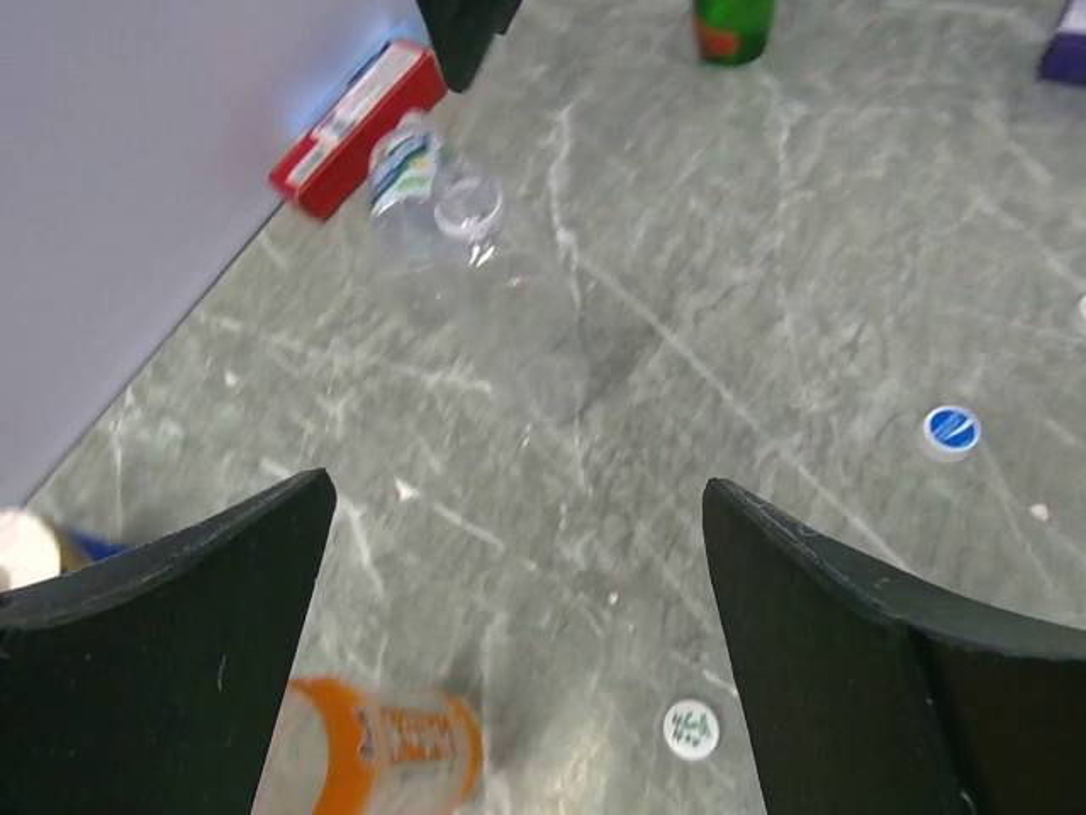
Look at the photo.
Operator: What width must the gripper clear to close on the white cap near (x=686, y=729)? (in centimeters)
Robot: In reality, the white cap near (x=686, y=729) is 3.0 cm wide.
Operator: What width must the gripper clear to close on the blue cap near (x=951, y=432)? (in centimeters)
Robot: In reality, the blue cap near (x=951, y=432) is 3.2 cm wide.
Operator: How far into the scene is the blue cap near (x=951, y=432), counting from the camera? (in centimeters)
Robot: The camera sees the blue cap near (x=951, y=432) at a depth of 38.3 cm.
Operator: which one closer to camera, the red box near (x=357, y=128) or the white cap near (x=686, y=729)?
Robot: The red box near (x=357, y=128) and the white cap near (x=686, y=729) differ in depth, and the closer of them is the white cap.
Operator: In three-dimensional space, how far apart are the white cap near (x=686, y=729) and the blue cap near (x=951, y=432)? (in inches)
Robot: distance from the white cap near (x=686, y=729) to the blue cap near (x=951, y=432) is roughly 9.0 in
